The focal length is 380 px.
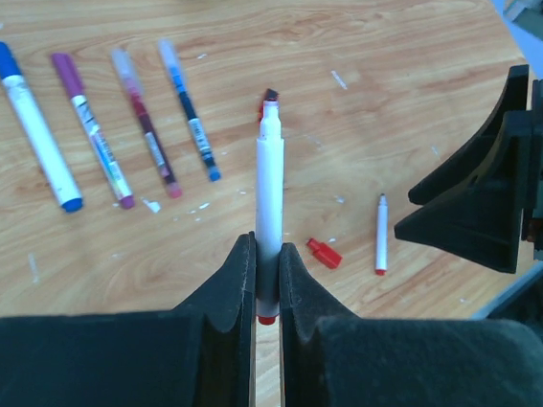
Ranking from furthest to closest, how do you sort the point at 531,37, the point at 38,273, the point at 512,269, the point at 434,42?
the point at 531,37
the point at 434,42
the point at 38,273
the point at 512,269

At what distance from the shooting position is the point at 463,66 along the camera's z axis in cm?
51.9

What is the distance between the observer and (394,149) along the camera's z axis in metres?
0.423

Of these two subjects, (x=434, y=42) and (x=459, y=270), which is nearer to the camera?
(x=459, y=270)

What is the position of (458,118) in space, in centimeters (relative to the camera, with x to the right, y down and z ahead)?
(24.2, -11.0, 48.1)

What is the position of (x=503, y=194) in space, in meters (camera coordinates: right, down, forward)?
(0.131, -0.005, 0.209)

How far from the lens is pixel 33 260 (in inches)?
10.27

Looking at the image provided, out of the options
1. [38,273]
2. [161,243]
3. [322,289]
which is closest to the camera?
[322,289]

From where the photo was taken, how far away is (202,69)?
358mm

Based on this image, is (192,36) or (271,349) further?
(192,36)

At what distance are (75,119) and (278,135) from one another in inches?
9.68

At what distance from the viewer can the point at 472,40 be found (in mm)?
548

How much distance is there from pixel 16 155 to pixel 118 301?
0.435 feet

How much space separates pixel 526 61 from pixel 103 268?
675 millimetres

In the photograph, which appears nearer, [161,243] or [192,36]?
[161,243]

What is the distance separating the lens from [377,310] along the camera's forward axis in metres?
0.354

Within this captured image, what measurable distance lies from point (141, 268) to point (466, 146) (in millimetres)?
255

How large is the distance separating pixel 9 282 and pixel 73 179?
83 mm

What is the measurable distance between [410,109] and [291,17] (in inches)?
6.99

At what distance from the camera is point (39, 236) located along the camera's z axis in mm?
267

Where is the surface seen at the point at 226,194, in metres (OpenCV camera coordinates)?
(-0.040, -0.008, 0.330)

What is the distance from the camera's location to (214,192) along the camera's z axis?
327mm

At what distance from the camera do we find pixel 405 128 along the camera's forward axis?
0.439 metres
